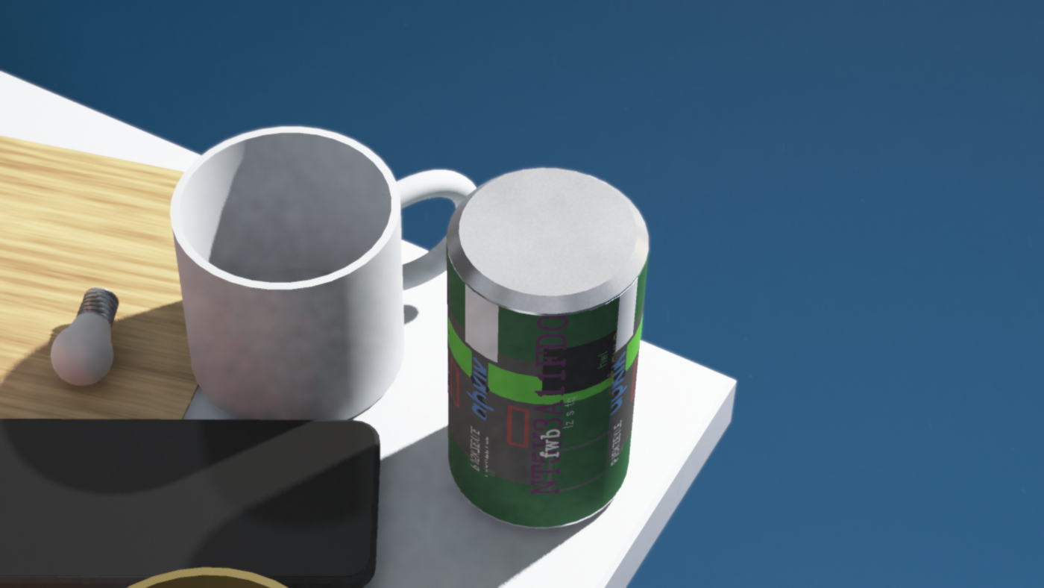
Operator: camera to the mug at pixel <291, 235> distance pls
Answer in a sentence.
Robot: That's 83.4 cm.
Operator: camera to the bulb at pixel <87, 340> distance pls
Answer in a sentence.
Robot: That's 79.6 cm.
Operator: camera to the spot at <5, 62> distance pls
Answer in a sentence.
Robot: That's 222.4 cm.
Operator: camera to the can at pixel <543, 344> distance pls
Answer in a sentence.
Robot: That's 69.4 cm.
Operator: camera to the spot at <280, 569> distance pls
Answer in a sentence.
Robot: That's 74.6 cm.
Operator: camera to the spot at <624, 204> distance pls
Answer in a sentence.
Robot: That's 71.1 cm.
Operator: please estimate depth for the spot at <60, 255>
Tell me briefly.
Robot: Close to 85.5 cm.
